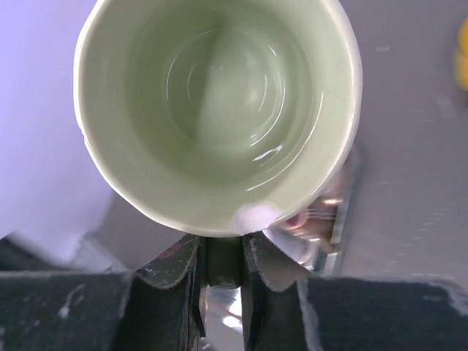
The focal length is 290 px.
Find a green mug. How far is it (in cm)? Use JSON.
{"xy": [216, 106], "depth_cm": 14.3}
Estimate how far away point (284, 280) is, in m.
0.067
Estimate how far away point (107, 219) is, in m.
0.787
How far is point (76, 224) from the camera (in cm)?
78.2
